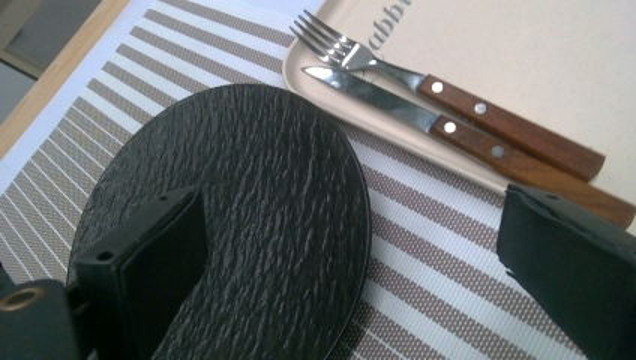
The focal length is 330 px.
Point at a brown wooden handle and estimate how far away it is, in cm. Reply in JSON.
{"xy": [531, 138], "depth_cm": 16.6}
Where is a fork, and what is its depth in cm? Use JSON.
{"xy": [345, 54], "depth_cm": 23.1}
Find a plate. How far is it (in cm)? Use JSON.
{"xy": [243, 141], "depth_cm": 22.2}
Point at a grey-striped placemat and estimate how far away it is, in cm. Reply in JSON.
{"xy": [444, 308], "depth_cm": 16.3}
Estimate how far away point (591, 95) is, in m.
0.172
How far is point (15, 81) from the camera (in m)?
1.069
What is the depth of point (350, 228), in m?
0.172
